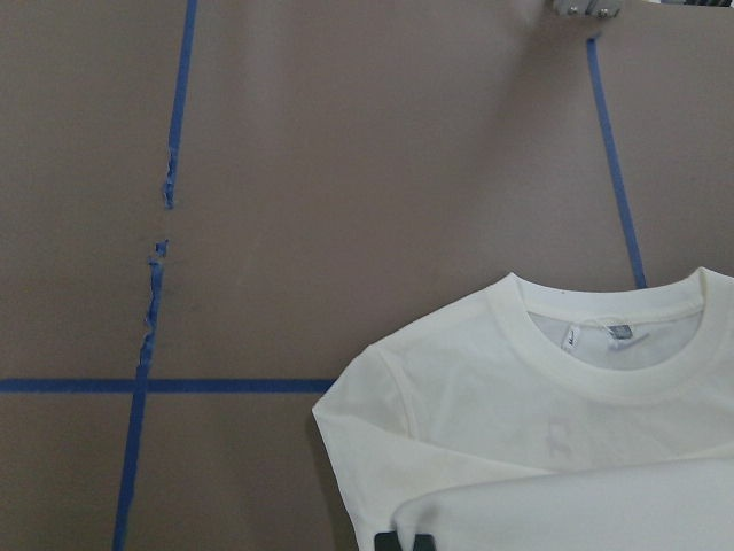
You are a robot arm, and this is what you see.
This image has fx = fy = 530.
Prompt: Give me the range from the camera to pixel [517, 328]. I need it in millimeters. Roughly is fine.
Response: 421 millimeters.

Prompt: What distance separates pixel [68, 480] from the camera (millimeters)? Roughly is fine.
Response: 367 millimeters.

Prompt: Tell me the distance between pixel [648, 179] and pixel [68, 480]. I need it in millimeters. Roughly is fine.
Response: 530 millimeters.

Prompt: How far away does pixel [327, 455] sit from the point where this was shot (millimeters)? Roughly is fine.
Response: 383 millimeters.

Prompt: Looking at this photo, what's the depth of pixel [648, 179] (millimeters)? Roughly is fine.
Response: 485 millimeters.

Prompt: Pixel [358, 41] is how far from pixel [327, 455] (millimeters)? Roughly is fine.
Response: 383 millimeters.

